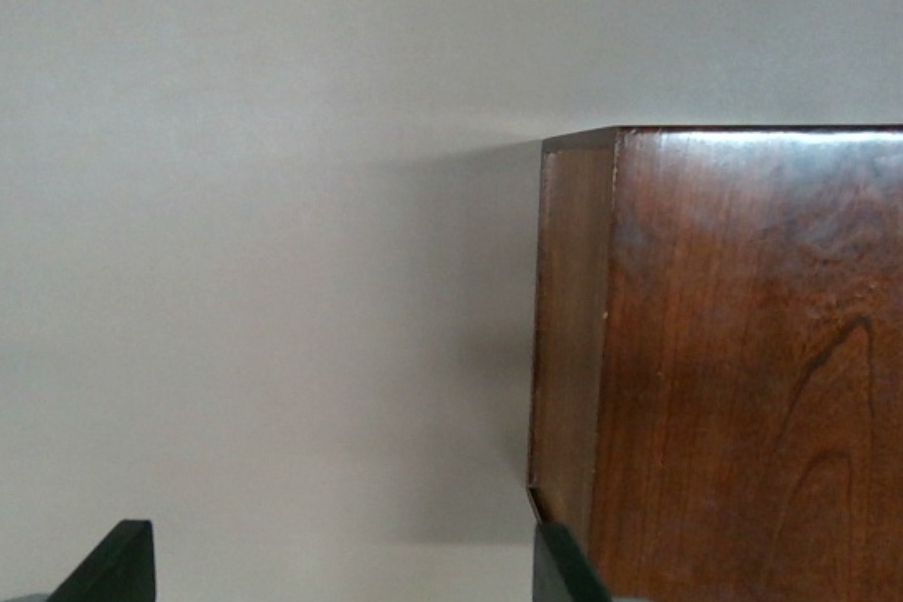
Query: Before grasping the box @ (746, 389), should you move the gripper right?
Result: Yes
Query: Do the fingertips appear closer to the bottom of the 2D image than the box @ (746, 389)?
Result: Yes
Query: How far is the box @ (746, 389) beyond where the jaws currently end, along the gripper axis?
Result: 246 millimeters
